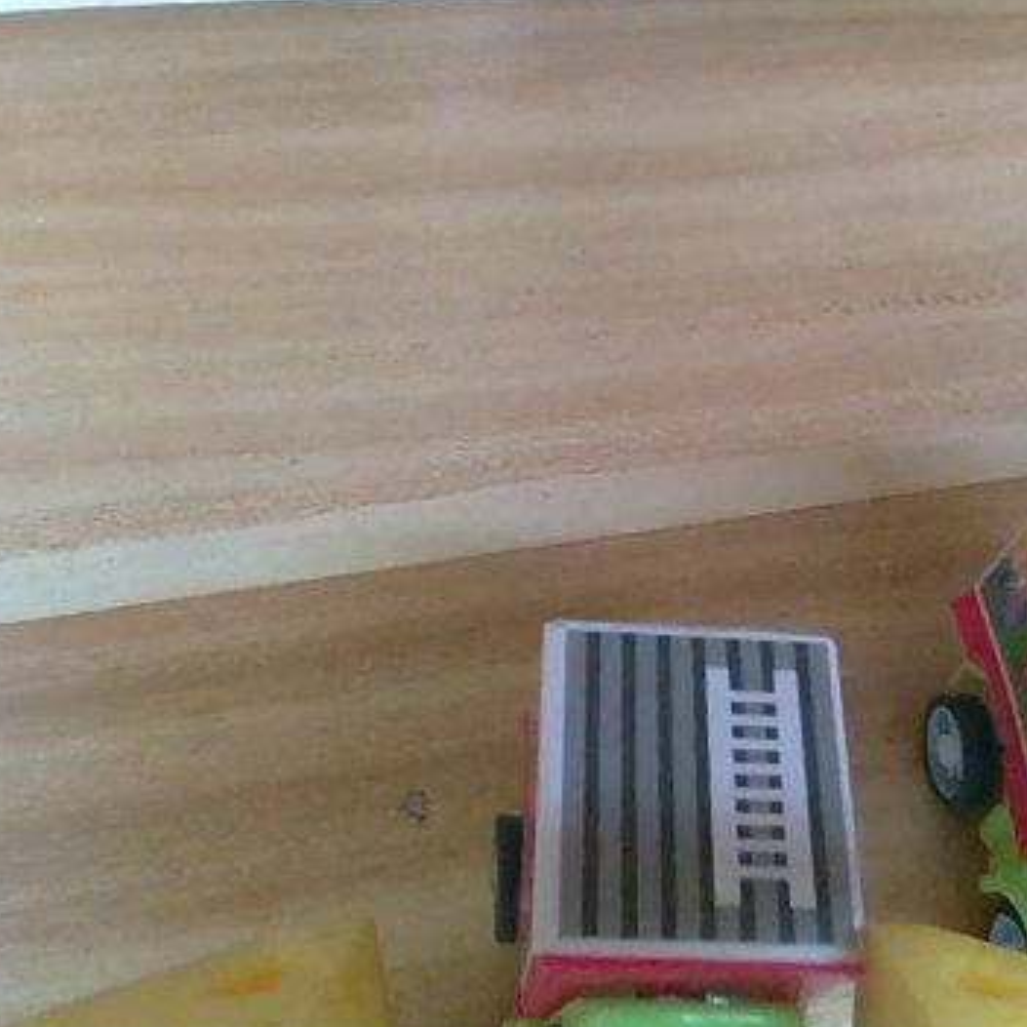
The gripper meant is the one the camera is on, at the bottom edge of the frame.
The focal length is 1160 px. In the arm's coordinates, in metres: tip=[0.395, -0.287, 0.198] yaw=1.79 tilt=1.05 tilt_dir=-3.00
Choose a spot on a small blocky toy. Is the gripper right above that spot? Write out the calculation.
Small blocky toy: at (677, 864)
Where the gripper would land: (620, 978)
Gap right in the image ≈ 0.004 m
Gap up in the image ≈ 0.008 m
Image right, in the arm's axes = (cos(yaw), sin(yaw)) = (cos(1.79), sin(1.79)) = (-0.217, 0.976)
Image up, in the arm's axes = (-sin(yaw), cos(yaw)) = (-0.976, -0.217)
Move = gap right × image right + gap up × image up = 0.004 × (-0.217, 0.976) + 0.008 × (-0.976, -0.217) = (-0.009, 0.002) m
Target = tip + move = (0.395, -0.287) + (-0.009, 0.002) = (0.386, -0.285) m
Length of the move = √((-0.009)² + 0.002²) = 0.009 m
Lined up (within 0.02 m)? 0.009 < 0.02, so yes
